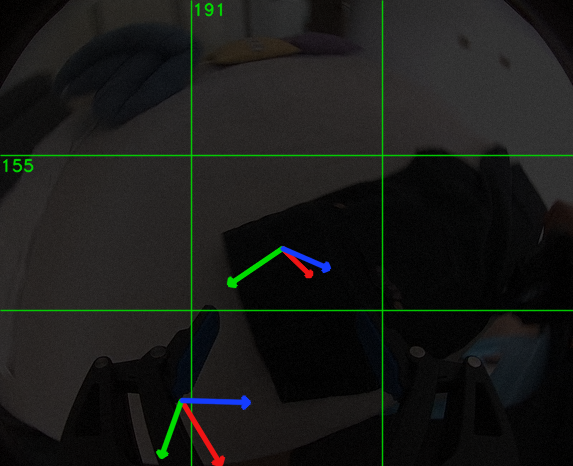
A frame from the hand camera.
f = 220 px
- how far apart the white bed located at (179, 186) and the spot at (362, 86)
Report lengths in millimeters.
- 619 millimeters
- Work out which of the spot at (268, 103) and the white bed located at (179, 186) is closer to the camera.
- The white bed located at (179, 186)
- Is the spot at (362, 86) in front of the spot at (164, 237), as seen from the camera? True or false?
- False
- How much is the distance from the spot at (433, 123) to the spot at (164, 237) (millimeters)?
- 661 millimeters
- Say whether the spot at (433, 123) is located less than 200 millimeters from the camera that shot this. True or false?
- False
